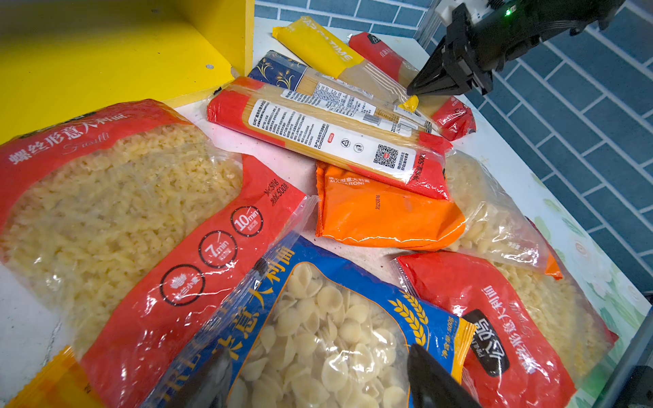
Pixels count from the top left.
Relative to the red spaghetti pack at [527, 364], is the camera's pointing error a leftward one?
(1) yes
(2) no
(1) yes
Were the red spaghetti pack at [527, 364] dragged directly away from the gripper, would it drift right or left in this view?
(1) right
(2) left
(1) right
